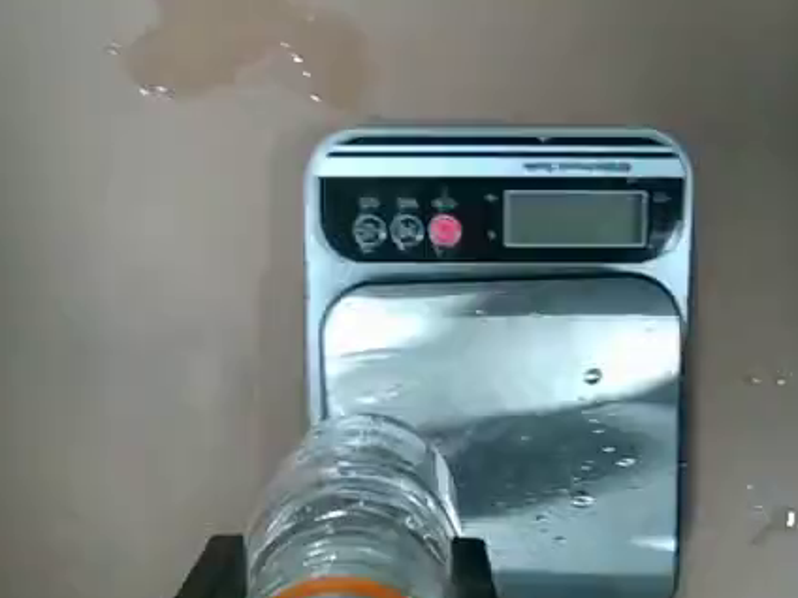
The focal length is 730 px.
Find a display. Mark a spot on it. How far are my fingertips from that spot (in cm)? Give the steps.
Where the fingertips would meet: pixel (350, 572), depth ~ 15.6 cm
Display: pixel (576, 219), depth ~ 27.9 cm
Ahead = object depth - fingertip depth = 27.9 - 15.6 = 12.3 cm
Right of the fingertips ~ 8.0 cm
Down from the fingertips ~ -9.5 cm
Distance = sqrt(ahead**2 + right**2 + down**2) = sqrt(12.3**2 + 8.0**2 + (-9.5)**2) = 17.5 cm
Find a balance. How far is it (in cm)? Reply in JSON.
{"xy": [499, 382], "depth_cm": 27.3}
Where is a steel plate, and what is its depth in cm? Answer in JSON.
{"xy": [556, 420], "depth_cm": 27.4}
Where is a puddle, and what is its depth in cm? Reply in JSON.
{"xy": [226, 15], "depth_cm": 29.0}
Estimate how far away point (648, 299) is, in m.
0.27
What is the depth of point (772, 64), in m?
0.29
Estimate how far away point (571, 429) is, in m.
0.27
